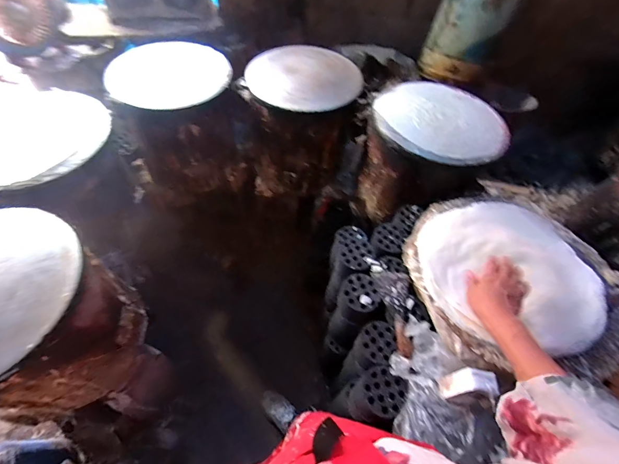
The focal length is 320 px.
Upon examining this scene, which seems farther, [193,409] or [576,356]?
[193,409]

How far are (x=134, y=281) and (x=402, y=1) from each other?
1545mm

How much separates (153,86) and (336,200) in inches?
29.55

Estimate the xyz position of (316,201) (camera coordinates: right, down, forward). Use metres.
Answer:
(0.028, -0.141, 1.422)

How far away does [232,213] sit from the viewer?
1.406 meters

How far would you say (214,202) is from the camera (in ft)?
4.470

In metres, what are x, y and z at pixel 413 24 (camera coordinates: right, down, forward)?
(0.447, -0.897, 1.357)

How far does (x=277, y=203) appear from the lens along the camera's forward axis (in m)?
1.420

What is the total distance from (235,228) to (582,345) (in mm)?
1197

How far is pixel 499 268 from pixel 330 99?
640 mm

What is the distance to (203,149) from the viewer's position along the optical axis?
1060 mm

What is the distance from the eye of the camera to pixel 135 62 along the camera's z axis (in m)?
0.972

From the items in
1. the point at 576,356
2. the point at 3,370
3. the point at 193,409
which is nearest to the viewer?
the point at 3,370

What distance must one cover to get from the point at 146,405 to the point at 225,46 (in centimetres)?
139.8

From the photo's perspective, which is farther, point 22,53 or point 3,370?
point 22,53

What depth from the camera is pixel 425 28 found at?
4.403 ft

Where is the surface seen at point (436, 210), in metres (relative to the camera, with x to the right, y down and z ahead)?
(0.344, -0.060, 0.884)

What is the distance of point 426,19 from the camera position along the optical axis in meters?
1.317

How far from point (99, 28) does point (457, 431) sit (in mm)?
1586

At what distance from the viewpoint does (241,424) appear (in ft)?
4.240

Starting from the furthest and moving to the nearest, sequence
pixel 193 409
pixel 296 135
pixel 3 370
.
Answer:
pixel 193 409, pixel 296 135, pixel 3 370

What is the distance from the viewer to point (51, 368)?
61.2 centimetres

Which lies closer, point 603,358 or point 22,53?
point 603,358
